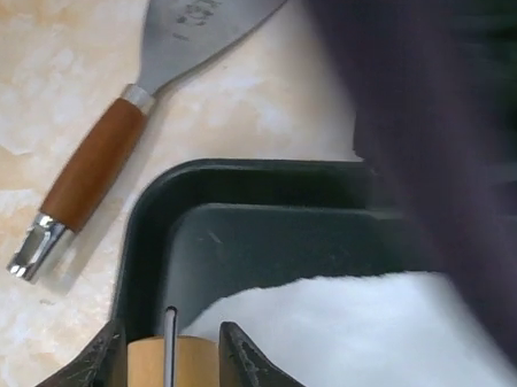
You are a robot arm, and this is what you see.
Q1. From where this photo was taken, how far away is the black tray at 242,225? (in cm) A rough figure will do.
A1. 26 cm.

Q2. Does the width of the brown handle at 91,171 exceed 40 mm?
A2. No.

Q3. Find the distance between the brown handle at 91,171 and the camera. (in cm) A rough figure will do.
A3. 27 cm.

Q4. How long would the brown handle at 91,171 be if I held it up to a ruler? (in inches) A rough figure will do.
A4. 3 in.

